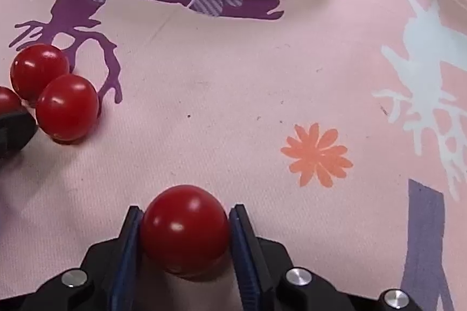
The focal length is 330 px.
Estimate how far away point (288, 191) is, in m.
0.13
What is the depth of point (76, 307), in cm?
7.0
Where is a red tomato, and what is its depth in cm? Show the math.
Position in the image: (186, 226)
Opposite edges: (151, 203), (221, 259)
Size in pixels = sqrt((221 - 151)^2 + (259 - 203)^2) = 90 px
Physical size: about 3.0 cm
Depth = focal length * physical size / size in pixels = 330 * 3.0 / 90 = 11.0 cm
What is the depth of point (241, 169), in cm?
14.0
